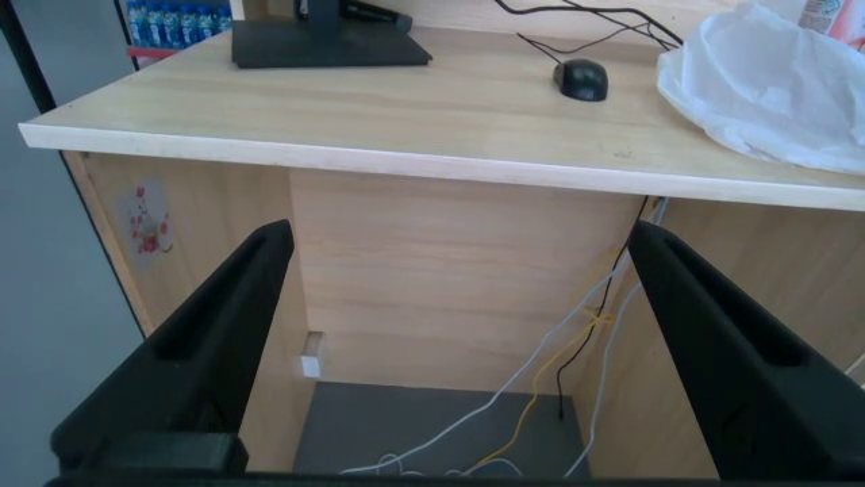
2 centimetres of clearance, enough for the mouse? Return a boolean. False
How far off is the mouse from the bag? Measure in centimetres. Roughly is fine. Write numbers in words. Sixteen centimetres
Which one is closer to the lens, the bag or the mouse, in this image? The bag
